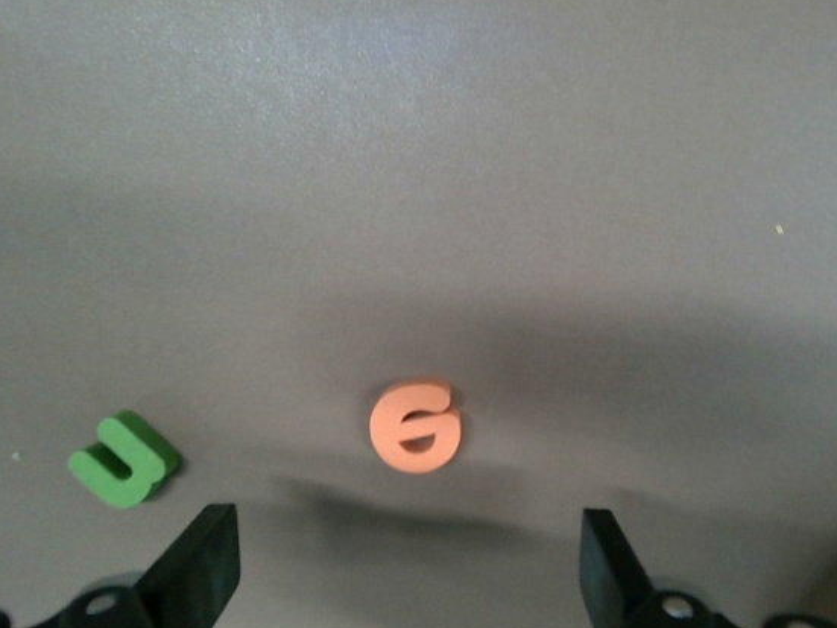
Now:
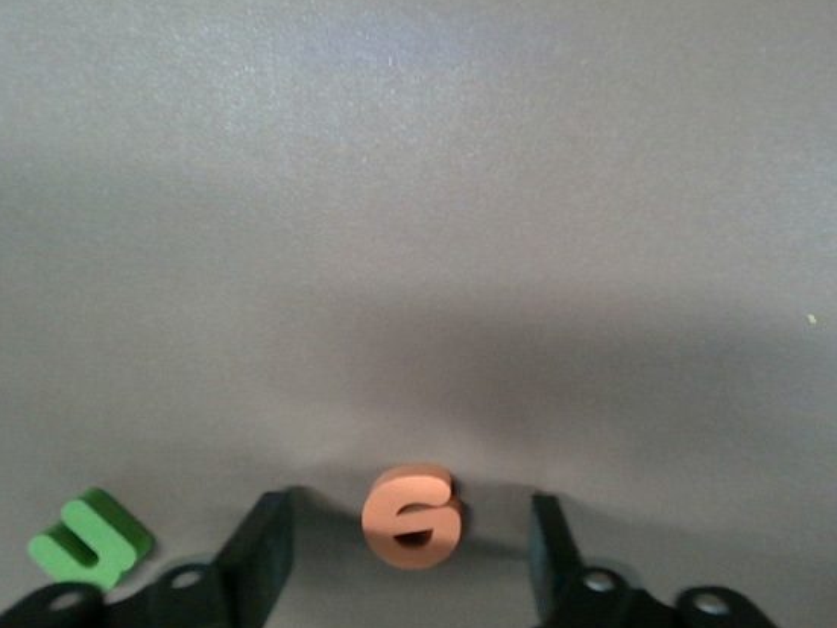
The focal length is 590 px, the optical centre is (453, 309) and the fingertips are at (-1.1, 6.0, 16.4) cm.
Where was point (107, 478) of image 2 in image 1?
[137, 398]
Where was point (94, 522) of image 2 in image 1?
[128, 438]
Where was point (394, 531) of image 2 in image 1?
[399, 437]
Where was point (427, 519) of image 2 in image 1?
[429, 425]
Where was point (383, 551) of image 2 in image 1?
[389, 455]
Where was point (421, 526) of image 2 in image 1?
[424, 432]
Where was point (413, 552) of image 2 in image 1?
[418, 457]
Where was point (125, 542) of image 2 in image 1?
[155, 456]
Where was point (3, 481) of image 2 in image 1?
[43, 405]
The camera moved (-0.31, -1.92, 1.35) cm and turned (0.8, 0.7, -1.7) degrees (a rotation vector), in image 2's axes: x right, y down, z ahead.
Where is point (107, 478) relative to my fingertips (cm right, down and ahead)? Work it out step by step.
In image 1: (137, 398)
Lens distortion: small
Without the rotation = (137, 398) rotated by (-0.8, -0.7, 1.7) degrees = (124, 397)
Shift in y = 397 - 478 = -81 px
Pixels from centre = 397 - 309 = 88 px
Depth = (focal length · move down - pixels from centre · move ahead) / shift = (590 · (-1.92) - 88 · 1.35) / (-81) = (-1132.8 - 118.8) / (-81) = -1251.6 / (-81) = 15.5 cm
Right of the camera ≈ -9.3 cm
Down from the camera ≈ 4.5 cm
Offset = (right, down, depth) - fingertips = (-9.3, 4.5, 15.5) - (-1.1, 6.0, 16.4) = (-8.2, -1.5, -0.9) cm
Between the fingers? no
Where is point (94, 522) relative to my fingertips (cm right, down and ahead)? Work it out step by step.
In image 1: (128, 438)
Lens distortion: small
Without the rotation = (128, 438) rotated by (-0.8, -0.7, 1.7) degrees = (114, 438)
Shift in y = 438 - 522 = -84 px
Pixels from centre = 438 - 309 = 129 px
Depth = (focal length · move down - pixels from centre · move ahead) / shift = (590 · (-1.92) - 129 · 1.35) / (-84) = (-1132.8 - 174.15) / (-84) = -1306.95 / (-84) = 15.6 cm
Right of the camera = (x - centre x) · depth / focal length = (94 - 453) · 15.6 / 590 = -9.5 cm
Down from the camera = (y - centre y) · depth / focal length = (522 - 309) · 15.6 / 590 = 5.6 cm
Offset = (right, down, depth) - fingertips = (-9.5, 5.6, 15.6) - (-1.1, 6.0, 16.4) = (-8.4, -0.4, -0.8) cm
Between the fingers? no
